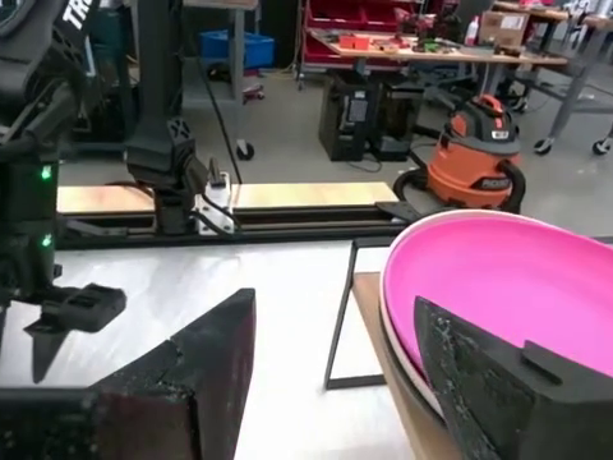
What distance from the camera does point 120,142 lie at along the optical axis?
2523 mm

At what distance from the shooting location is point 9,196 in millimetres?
294

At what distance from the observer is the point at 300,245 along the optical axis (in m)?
0.60

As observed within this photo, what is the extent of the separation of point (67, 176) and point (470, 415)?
2.68 m

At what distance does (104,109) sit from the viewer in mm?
2520

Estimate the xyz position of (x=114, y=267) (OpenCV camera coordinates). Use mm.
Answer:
(-248, 49, 520)

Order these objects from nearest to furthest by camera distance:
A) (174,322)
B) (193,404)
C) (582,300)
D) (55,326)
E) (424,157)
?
(193,404), (582,300), (55,326), (174,322), (424,157)

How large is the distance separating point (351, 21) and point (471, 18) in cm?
104.8

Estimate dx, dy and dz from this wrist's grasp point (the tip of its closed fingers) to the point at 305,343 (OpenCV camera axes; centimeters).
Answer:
(-0.7, 10.5, 34.4)

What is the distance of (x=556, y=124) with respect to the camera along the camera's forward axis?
3.16m

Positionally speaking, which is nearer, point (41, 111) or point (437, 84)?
point (41, 111)

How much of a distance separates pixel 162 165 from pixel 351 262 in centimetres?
29.0

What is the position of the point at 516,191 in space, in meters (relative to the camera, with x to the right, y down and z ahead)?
(1.053, -0.195, 2.119)

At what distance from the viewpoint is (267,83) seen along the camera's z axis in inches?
163.91

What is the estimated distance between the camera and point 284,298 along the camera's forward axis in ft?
1.67

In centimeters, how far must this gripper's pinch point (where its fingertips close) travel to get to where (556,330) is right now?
23.1

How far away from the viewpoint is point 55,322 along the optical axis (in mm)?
341

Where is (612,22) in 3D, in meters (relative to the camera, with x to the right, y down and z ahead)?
(1.938, -1.317, 2.700)

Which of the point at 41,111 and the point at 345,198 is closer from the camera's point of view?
the point at 41,111

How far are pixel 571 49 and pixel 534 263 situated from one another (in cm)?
363.9

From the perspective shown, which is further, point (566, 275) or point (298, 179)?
point (298, 179)

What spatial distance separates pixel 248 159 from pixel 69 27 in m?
2.42

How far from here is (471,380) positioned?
7.7 centimetres

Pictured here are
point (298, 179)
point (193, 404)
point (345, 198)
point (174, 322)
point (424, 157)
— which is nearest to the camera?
point (193, 404)

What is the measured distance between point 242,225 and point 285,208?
0.261 ft

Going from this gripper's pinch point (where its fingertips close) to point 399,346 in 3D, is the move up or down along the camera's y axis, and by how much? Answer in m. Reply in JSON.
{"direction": "down", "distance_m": 0.046}

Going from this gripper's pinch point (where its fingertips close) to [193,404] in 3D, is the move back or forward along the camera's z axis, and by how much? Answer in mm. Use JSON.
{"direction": "back", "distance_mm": 50}
